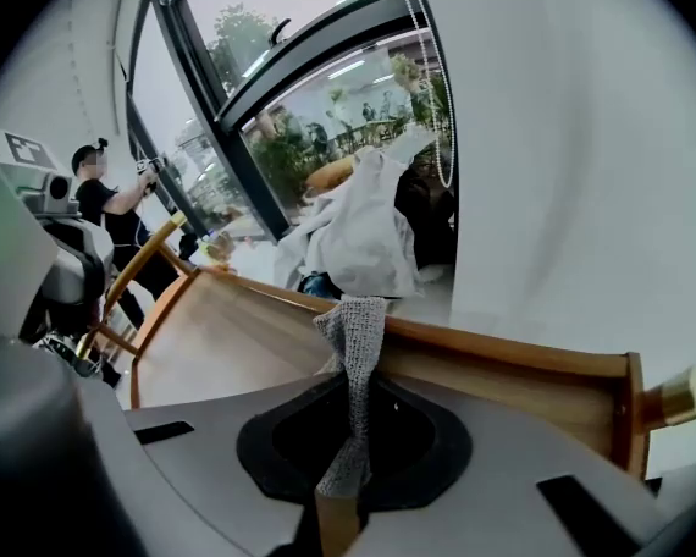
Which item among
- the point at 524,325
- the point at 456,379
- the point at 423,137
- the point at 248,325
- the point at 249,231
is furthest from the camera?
the point at 249,231

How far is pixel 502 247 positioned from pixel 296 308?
24.8 centimetres

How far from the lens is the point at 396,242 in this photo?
0.862 feet

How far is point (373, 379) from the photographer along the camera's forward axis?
0.088 m

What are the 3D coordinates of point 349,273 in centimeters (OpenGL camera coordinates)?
(0.3, 1.0, -33.2)

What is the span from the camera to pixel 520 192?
0.132m

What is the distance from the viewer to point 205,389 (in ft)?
0.488

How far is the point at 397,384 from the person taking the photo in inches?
3.08

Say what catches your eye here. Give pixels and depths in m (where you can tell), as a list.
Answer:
- white wall (570, 155)
- person (101, 204)
- tabletop (224, 337): 0.190 m
- cloth (354, 337): 0.096 m

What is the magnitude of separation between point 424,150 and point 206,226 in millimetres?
2336

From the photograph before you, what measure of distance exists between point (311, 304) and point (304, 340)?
30mm

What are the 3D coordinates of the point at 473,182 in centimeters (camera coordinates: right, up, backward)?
(12.8, 10.0, -15.5)

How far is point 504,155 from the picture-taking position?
0.390ft

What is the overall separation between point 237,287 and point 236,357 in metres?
0.119

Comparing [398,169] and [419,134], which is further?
[419,134]

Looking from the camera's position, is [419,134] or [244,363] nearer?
[244,363]

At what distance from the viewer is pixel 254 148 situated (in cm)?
74.4

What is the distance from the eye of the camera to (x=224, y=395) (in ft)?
0.448
